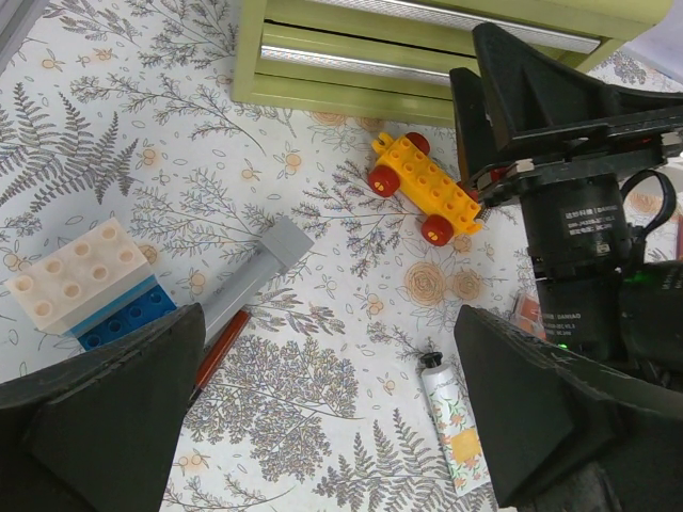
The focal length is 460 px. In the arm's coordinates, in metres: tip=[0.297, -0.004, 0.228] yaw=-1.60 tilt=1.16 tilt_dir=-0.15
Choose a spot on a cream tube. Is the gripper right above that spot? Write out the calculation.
Cream tube: pixel (454, 418)
Going straight down, the gripper lands at: (254, 359)
Gap right in the image: about 0.158 m
Gap up in the image: about -0.044 m
Image right, in the arm's axes = (cos(yaw), sin(yaw)) = (cos(-1.60), sin(-1.60)) = (-0.029, -1.000)
Image up, in the arm's axes = (-sin(yaw), cos(yaw)) = (1.000, -0.029)
Move = gap right * image right + gap up * image up = 0.158 * (-0.029, -1.000) + (-0.044) * (1.000, -0.029) = (-0.049, -0.157) m
New position = tip + move = (0.297, -0.004) + (-0.049, -0.157) = (0.248, -0.161) m
Length of the move = sqrt((-0.049)^2 + (-0.157)^2) = 0.164 m
Lined up (within 0.02 m)? 0.164 >= 0.02, so no
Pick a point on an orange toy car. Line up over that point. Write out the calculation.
Orange toy car: pixel (407, 171)
Going straight down, the gripper lands at: (254, 359)
Gap right in the image: about 0.115 m
Gap up in the image: about 0.157 m
Image right, in the arm's axes = (cos(yaw), sin(yaw)) = (cos(-1.60), sin(-1.60)) = (-0.029, -1.000)
Image up, in the arm's axes = (-sin(yaw), cos(yaw)) = (1.000, -0.029)
Move = gap right * image right + gap up * image up = 0.115 * (-0.029, -1.000) + 0.157 * (1.000, -0.029) = (0.154, -0.120) m
New position = tip + move = (0.297, -0.004) + (0.154, -0.120) = (0.451, -0.124) m
Length of the move = sqrt(0.154^2 + (-0.120)^2) = 0.195 m
Already lined up (within 0.02 m)? 0.195 >= 0.02, so no
